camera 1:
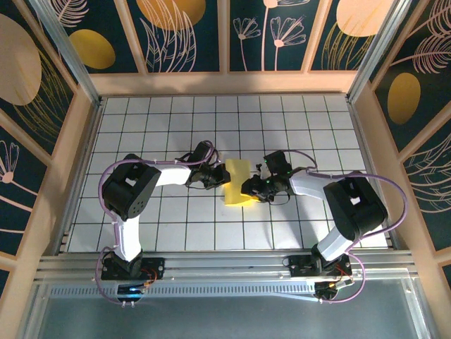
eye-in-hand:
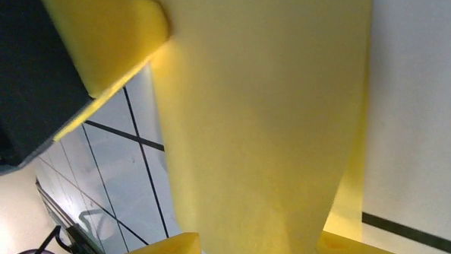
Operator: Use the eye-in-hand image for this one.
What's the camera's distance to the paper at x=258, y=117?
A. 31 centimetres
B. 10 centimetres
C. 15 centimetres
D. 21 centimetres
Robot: B
